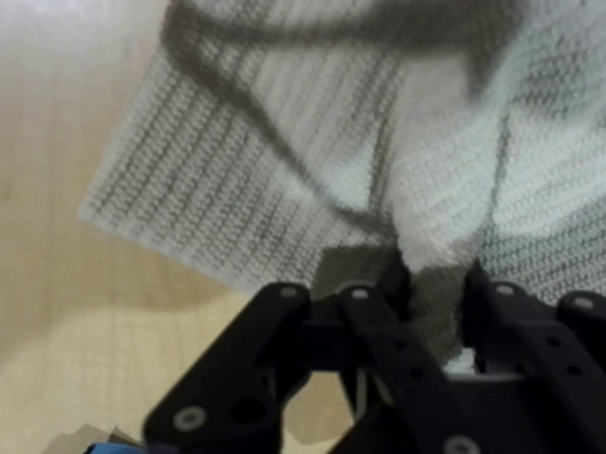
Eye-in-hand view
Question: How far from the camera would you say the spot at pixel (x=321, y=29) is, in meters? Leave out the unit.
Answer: 0.141

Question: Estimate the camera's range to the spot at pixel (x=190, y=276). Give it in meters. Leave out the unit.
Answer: 0.182

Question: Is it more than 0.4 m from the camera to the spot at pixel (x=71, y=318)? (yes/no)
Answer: No.

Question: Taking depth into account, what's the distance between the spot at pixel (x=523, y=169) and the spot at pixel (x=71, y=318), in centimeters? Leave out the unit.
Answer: 17.6

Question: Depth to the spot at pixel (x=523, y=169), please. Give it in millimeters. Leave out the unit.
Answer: 145

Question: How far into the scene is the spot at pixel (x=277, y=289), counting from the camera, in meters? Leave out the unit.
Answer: 0.124

